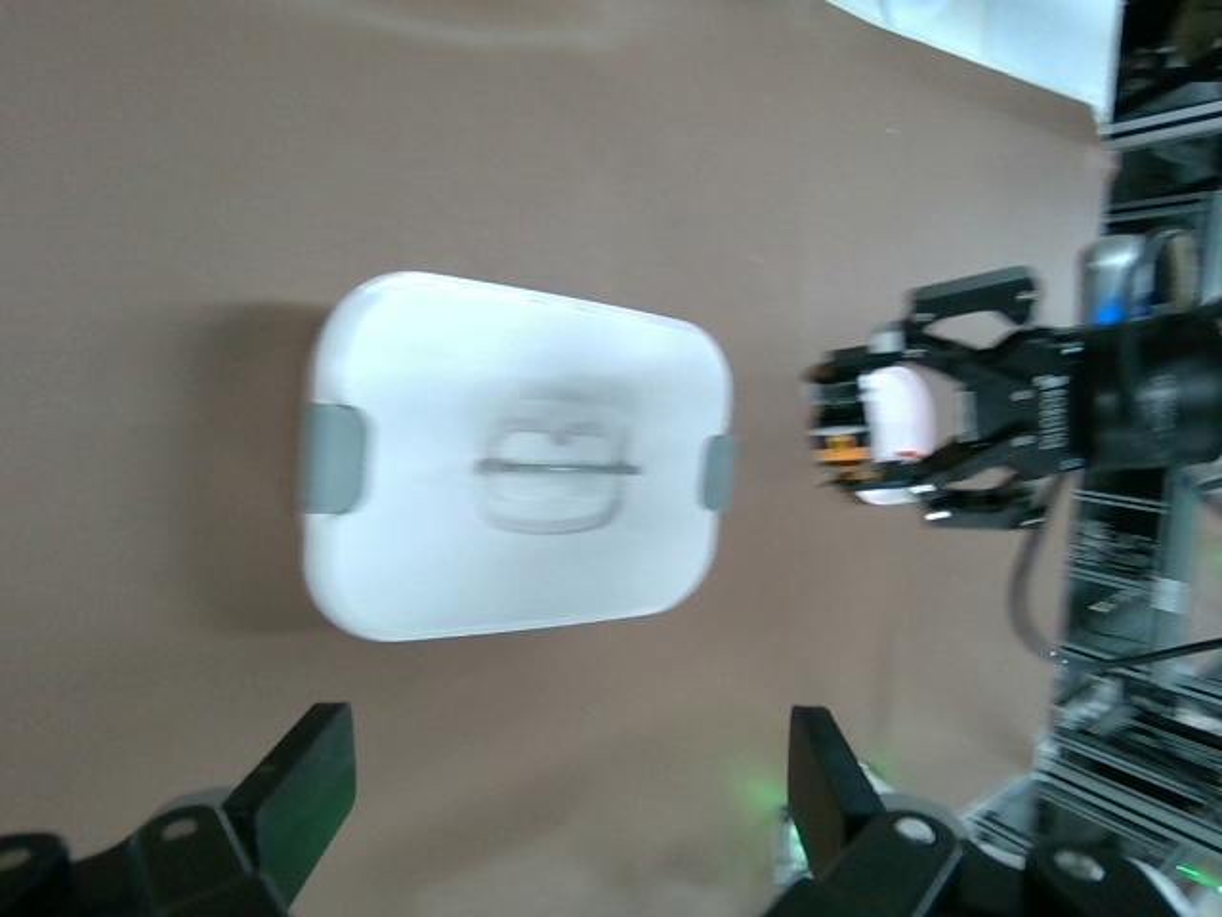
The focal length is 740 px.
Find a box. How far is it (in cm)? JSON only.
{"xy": [421, 535], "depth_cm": 48.0}
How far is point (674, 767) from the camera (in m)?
0.853
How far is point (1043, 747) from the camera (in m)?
1.425
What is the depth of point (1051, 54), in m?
1.113
